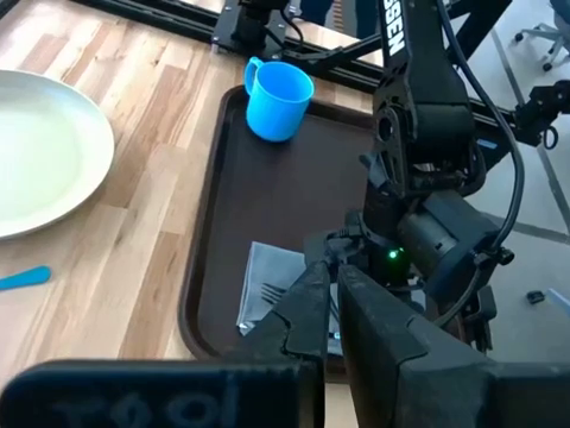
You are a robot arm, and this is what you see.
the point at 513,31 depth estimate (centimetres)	330.4
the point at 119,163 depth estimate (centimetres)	51.7
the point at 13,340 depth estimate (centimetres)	37.5
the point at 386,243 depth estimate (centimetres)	35.3
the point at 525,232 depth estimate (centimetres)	189.7
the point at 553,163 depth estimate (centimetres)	234.3
